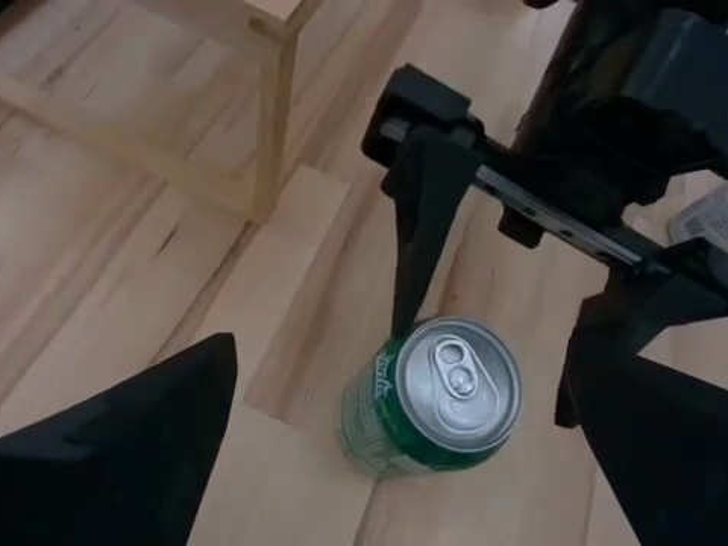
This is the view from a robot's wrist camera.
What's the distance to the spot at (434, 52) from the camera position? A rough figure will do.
45 cm
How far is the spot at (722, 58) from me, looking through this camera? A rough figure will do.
15 cm
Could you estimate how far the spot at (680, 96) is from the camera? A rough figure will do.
15 cm
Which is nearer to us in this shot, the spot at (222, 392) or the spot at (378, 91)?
The spot at (222, 392)
